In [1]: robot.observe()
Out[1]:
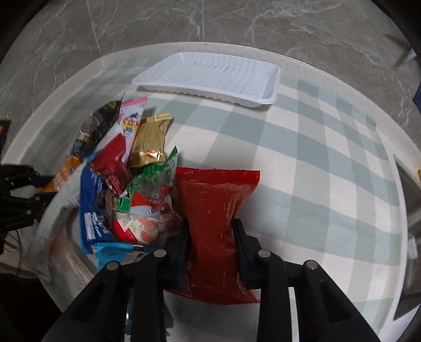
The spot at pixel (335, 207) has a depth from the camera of 0.150 m.
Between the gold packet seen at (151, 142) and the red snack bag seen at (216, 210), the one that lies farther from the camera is the gold packet.
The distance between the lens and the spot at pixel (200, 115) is 0.221 m.
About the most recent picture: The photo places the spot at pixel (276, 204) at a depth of 0.155 m.
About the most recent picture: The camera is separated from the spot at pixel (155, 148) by 0.170 m.
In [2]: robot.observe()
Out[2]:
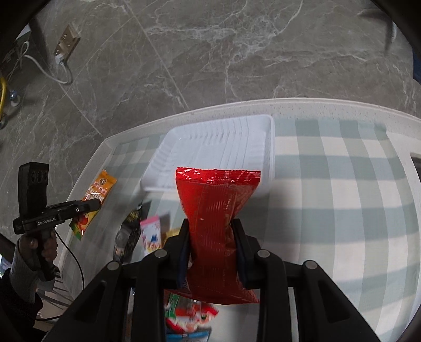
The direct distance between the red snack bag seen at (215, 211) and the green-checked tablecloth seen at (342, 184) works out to 0.229 m.
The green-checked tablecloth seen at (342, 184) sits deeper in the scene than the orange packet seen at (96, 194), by 0.026 m.
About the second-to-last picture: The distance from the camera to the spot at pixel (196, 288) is 0.084 m.
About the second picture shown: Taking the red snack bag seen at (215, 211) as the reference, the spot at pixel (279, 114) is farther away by 0.199 m.
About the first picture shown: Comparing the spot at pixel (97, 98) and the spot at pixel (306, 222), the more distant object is the spot at pixel (97, 98).
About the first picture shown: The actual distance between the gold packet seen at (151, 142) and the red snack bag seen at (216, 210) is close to 0.119 m.
